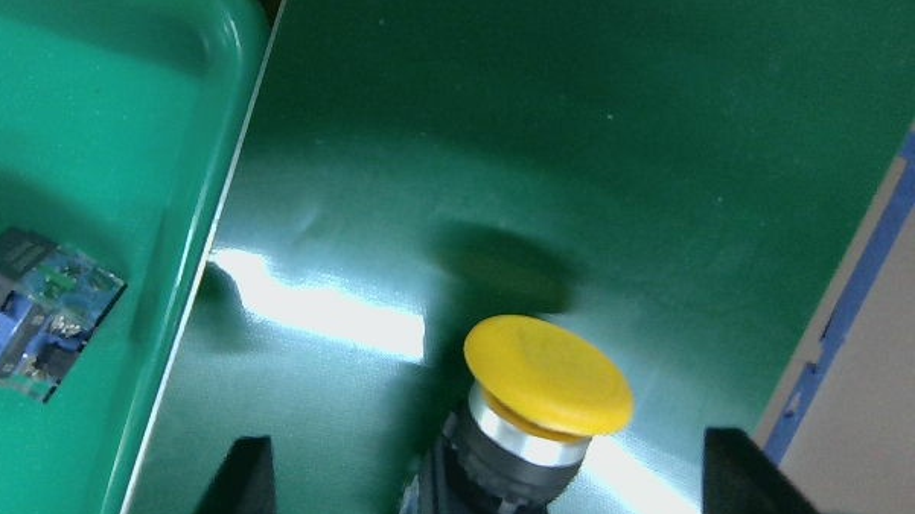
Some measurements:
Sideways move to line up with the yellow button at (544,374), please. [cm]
1.3 cm right.

